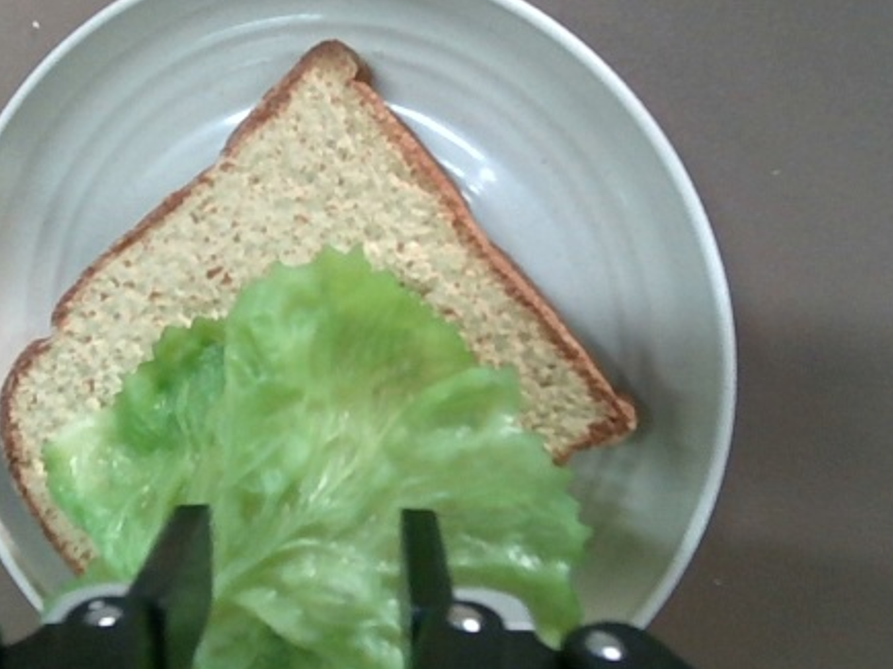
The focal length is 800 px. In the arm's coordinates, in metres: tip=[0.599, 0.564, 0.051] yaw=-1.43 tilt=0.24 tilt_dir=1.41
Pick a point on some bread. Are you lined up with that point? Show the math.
Bread: pixel (321, 169)
Where the gripper would land: (308, 554)
Gap right in the image ≈ -0.005 m
Gap up in the image ≈ 0.081 m
Image right, in the arm's axes = (cos(yaw), sin(yaw)) = (cos(-1.43), sin(-1.43)) = (0.140, -0.990)
Image up, in the arm's axes = (-sin(yaw), cos(yaw)) = (0.990, 0.140)
Move = gap right × image right + gap up × image up = -0.005 × (0.140, -0.990) + 0.081 × (0.990, 0.140) = (0.079, 0.016) m
Target = tip + move = (0.599, 0.564) + (0.079, 0.016) = (0.678, 0.580) m
Length of the move = √(0.079² + 0.016²) = 0.081 m
Lined up (within 0.02 m)? 0.081 ≥ 0.02, so no
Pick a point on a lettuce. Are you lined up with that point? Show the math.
Lettuce: pixel (329, 407)
Where the gripper would land: (308, 554)
Gap right in the image ≈ 0.002 m
Gap up in the image ≈ 0.029 m
Image right, in the arm's axes = (cos(yaw), sin(yaw)) = (cos(-1.43), sin(-1.43)) = (0.140, -0.990)
Image up, in the arm's axes = (-sin(yaw), cos(yaw)) = (0.990, 0.140)
Move = gap right × image right + gap up × image up = 0.002 × (0.140, -0.990) + 0.029 × (0.990, 0.140) = (0.029, 0.002) m
Target = tip + move = (0.599, 0.564) + (0.029, 0.002) = (0.628, 0.566) m
Length of the move = √(0.029² + 0.002²) = 0.029 m
Lined up (within 0.02 m)? 0.029 ≥ 0.02, so no
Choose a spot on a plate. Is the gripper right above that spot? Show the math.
Plate: pixel (567, 171)
Where the gripper would land: (308, 554)
Gap right in the image ≈ 0.053 m
Gap up in the image ≈ 0.080 m
Image right, in the arm's axes = (cos(yaw), sin(yaw)) = (cos(-1.43), sin(-1.43)) = (0.140, -0.990)
Image up, in the arm's axes = (-sin(yaw), cos(yaw)) = (0.990, 0.140)
Move = gap right × image right + gap up × image up = 0.053 × (0.140, -0.990) + 0.080 × (0.990, 0.140) = (0.087, -0.041) m
Target = tip + move = (0.599, 0.564) + (0.087, -0.041) = (0.686, 0.523) m
Length of the move = √(0.087² + (-0.041)²) = 0.096 m
Lined up (within 0.02 m)? 0.096 ≥ 0.02, so no
